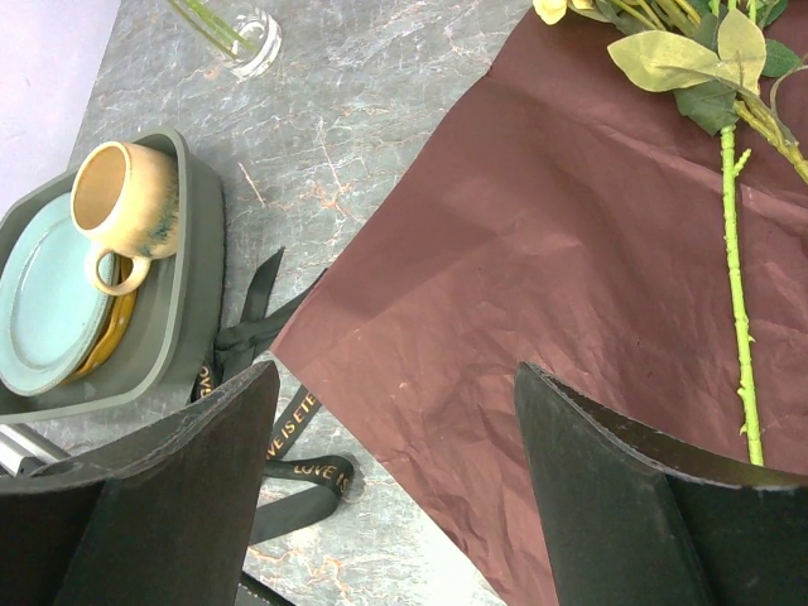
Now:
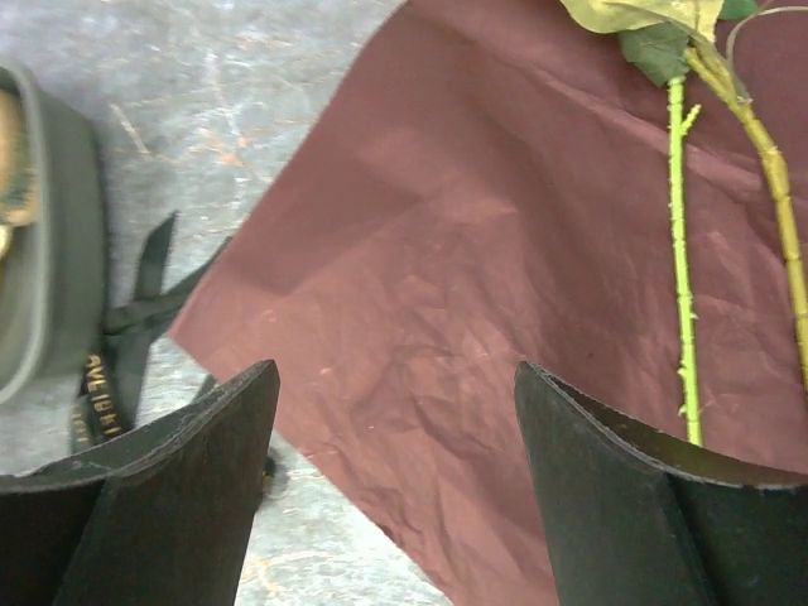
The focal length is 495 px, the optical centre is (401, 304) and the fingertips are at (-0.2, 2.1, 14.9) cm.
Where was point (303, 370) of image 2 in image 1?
[384, 384]
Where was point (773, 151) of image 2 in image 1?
out of view
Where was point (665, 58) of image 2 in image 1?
[716, 111]
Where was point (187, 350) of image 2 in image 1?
[284, 364]
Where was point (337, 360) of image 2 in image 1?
[414, 375]
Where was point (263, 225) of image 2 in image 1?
[355, 258]
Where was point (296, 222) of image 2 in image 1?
[384, 256]
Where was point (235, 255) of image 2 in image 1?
[330, 283]
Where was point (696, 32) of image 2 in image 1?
[741, 87]
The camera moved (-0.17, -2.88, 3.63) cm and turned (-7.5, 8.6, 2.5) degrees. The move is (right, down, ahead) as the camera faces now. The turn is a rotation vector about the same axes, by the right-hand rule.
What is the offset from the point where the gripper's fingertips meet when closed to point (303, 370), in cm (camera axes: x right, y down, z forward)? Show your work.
Same point in image 1: (384, 384)
Lens distortion: small
Corrected for the turn = (384, 384) rotated by (7.5, -8.6, -2.5) degrees = (311, 321)
Disparity in y = 321 - 370 = -49 px
Pixels from centre = 321 - 304 = 17 px
Depth = (focal length * move down - pixels from centre * move ahead) / disparity = (495 * (-2.88) - 17 * 3.63) / (-49) = (-1425.6 - 61.71) / (-49) = -1487.31 / (-49) = 30.4 cm
Right of the camera = (x - centre x) * depth / focal length = (303 - 401) * 30.4 / 495 = -6.0 cm
Down from the camera = (y - centre y) * depth / focal length = (370 - 304) * 30.4 / 495 = 4.1 cm
From the fingertips = (right, down, depth) - fingertips = (-6.0, 4.1, 30.4) - (-0.2, 2.1, 14.9) = (-5.8, 2.0, 15.5) cm
Is that point where the fingertips would close? no
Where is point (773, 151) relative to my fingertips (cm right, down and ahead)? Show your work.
Same point in image 1: out of view, so can't triangulate
Depth ≈ 21.8 cm
Right of the camera ≈ 16.6 cm
Down from the camera ≈ -6.8 cm
From the fingertips = (right, down, depth) - fingertips = (16.6, -6.8, 21.8) - (-0.2, 2.1, 14.9) = (16.8, -8.9, 6.9) cm
Is that point where the fingertips would close? no
